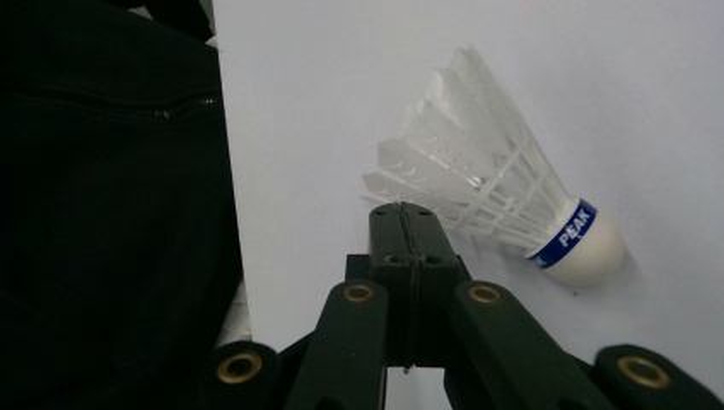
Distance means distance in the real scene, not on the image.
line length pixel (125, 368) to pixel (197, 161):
0.140 m
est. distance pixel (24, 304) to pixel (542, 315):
0.272 m
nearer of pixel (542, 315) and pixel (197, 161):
pixel (542, 315)
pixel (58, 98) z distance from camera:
0.262 m
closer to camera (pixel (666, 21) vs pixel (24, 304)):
pixel (666, 21)
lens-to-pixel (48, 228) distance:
0.233 m
